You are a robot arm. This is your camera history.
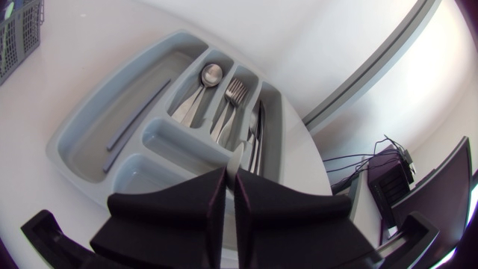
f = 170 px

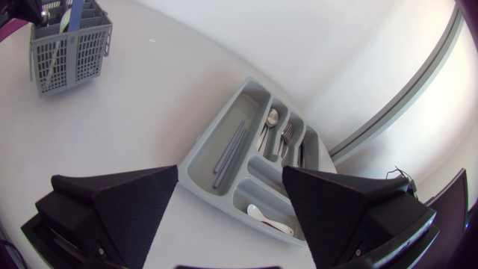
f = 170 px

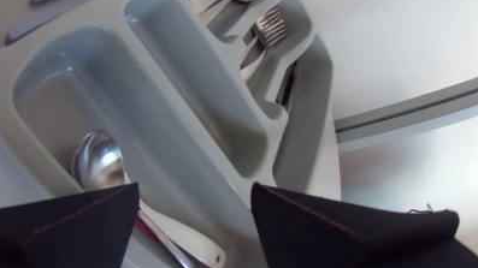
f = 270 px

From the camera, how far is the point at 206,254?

The point at 206,254 sits about 16.7 centimetres away.

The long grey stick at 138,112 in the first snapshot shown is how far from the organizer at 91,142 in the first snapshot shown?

Straight line: 8.4 centimetres.

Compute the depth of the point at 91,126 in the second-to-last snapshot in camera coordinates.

Maybe 21.4 centimetres.

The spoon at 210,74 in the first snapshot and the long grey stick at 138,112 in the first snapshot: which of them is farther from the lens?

The spoon is the more distant one.

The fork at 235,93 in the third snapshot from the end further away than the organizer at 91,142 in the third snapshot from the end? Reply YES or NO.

YES

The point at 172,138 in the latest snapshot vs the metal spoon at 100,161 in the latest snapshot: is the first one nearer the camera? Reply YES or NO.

NO

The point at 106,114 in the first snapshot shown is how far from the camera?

Looks like 18.6 centimetres.

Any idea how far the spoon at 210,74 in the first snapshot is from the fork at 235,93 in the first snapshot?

6.6 centimetres or so.

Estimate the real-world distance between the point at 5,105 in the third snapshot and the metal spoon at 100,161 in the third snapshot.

I'd say 5.5 centimetres.

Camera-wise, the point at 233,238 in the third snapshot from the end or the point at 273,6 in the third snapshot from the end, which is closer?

The point at 233,238 in the third snapshot from the end is closer.

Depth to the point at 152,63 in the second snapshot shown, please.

The point at 152,63 in the second snapshot shown sits about 38.4 centimetres away.

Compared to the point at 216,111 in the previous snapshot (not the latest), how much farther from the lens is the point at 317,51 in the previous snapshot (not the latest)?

19.1 centimetres more distance.

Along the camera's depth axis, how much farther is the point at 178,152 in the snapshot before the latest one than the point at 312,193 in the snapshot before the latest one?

The gap is 21.5 centimetres.

